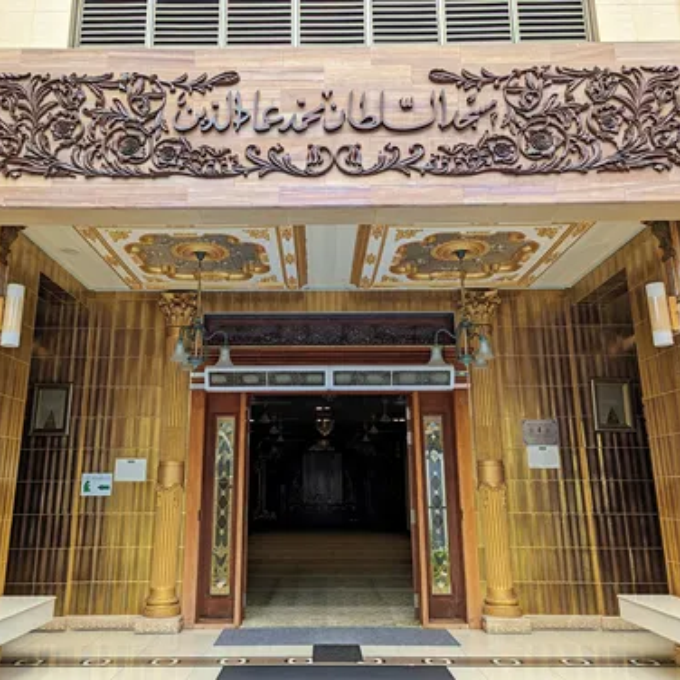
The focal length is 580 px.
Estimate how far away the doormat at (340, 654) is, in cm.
429.3
